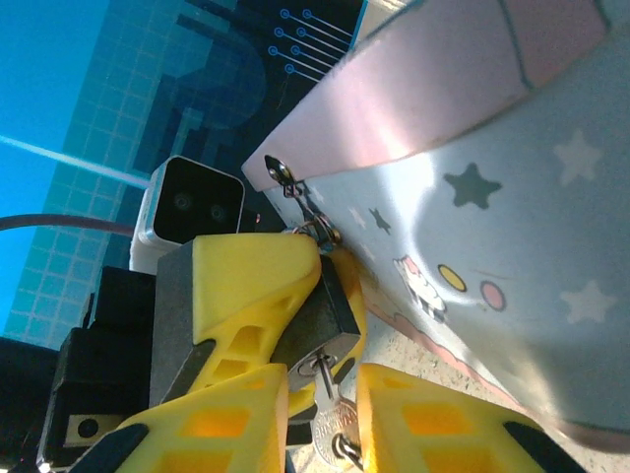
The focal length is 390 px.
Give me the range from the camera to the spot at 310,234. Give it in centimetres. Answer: 12.9 cm, roughly.
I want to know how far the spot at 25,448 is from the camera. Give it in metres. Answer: Close to 0.161 m.
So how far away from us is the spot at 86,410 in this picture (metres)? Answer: Roughly 0.127 m from the viewpoint.
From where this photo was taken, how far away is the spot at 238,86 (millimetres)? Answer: Around 703 mm.
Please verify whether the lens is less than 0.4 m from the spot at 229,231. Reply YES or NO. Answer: YES.
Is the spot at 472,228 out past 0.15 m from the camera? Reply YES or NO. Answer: NO.
